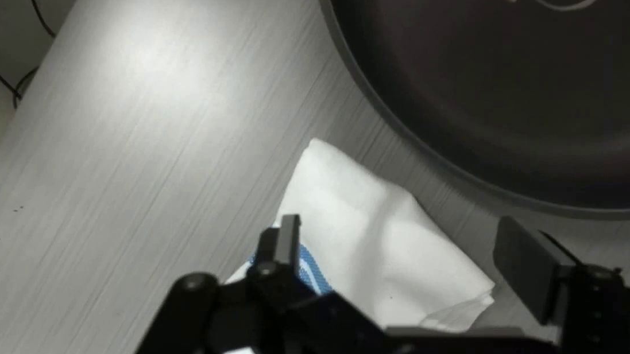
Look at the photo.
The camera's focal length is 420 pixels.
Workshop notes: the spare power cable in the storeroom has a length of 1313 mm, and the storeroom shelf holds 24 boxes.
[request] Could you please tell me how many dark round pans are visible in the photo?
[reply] There is one dark round pan, partly in view at the upper right.
[request] Say the depth of the cloth seen at column 353, row 210.
[reply] around 275 mm
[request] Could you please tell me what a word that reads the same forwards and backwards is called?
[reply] It is called a palindrome.
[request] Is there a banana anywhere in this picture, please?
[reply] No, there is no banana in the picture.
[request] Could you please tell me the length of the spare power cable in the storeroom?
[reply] The spare power cable is 1313 mm long.
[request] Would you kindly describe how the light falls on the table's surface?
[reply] There is a soft, bright patch of reflected light on the table toward the upper left.
[request] Camera-to-pixel column 541, row 114 range?
[reply] around 264 mm
[request] please estimate depth for pixel column 435, row 97
[reply] around 265 mm
